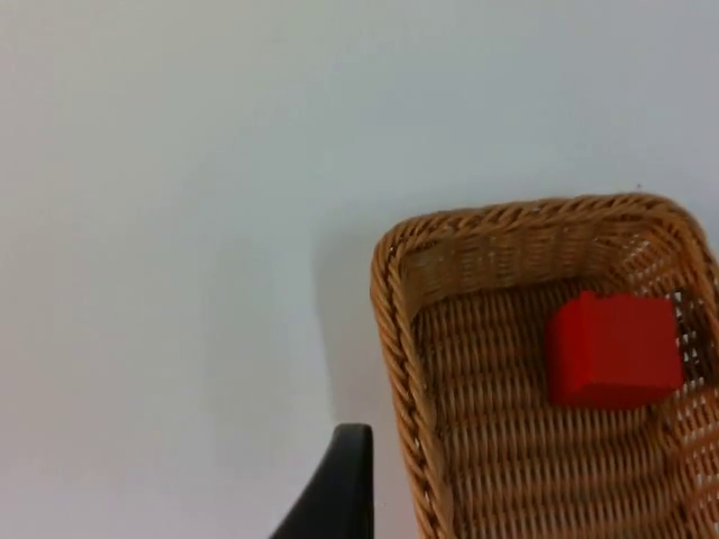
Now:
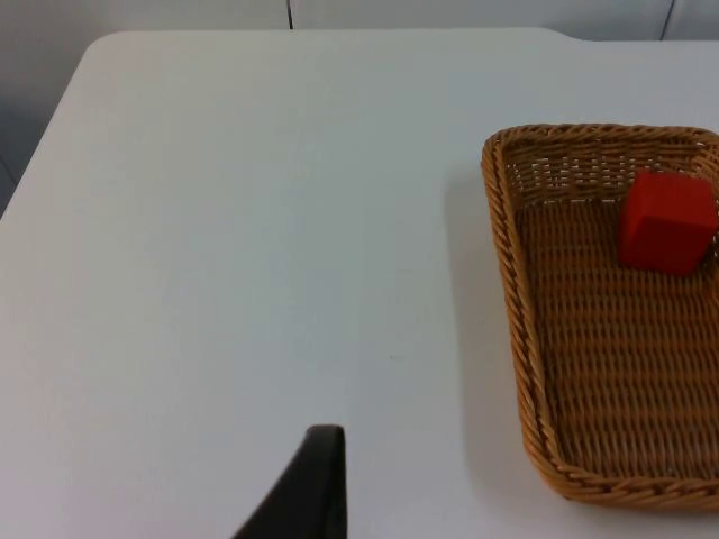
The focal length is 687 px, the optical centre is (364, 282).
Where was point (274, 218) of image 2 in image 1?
[69, 359]
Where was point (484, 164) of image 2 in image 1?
[376, 300]
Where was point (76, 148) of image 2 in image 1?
out of view
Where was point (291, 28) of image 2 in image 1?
out of view
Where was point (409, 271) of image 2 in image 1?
[279, 434]
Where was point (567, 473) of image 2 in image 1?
out of view
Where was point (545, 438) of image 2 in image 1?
out of view
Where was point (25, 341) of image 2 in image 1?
out of view
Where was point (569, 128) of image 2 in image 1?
[486, 215]
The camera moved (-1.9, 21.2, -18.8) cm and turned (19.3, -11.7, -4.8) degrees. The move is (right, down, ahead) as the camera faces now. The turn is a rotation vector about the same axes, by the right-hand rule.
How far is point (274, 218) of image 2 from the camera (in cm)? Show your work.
In image 1: (69, 359)
Lens distortion: small
With the camera's turn undone = (69, 359) rotated by (-19.3, 11.7, 4.8) degrees = (191, 578)
Parallax in y = 578 - 218 = 360 px
Pixels from centre = 578 - 282 = 296 px
Depth = (focal length * move down - pixels from centre * move ahead) / parallax = (687 * 21.2 - 296 * (-18.8)) / 360 = (14564.4 - (-5564.8)) / 360 = 20129.2 / 360 = 55.9 cm
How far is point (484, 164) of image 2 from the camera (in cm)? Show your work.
In image 1: (376, 300)
Lens distortion: small
With the camera's turn undone = (376, 300) rotated by (-19.3, 11.7, 4.8) degrees = (514, 555)
Parallax in y = 555 - 164 = 391 px
Pixels from centre = 555 - 282 = 273 px
Depth = (focal length * move down - pixels from centre * move ahead) / parallax = (687 * 21.2 - 273 * (-18.8)) / 391 = (14564.4 - (-5132.4)) / 391 = 19696.8 / 391 = 50.4 cm
